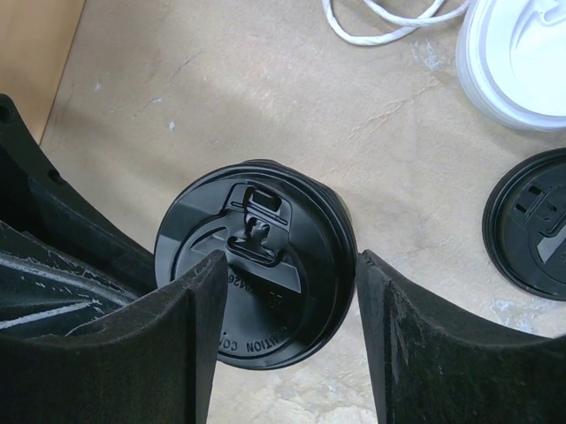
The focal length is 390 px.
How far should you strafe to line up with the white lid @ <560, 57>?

5.0 inches right

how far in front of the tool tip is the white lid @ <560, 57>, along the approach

approx. 3.5 inches

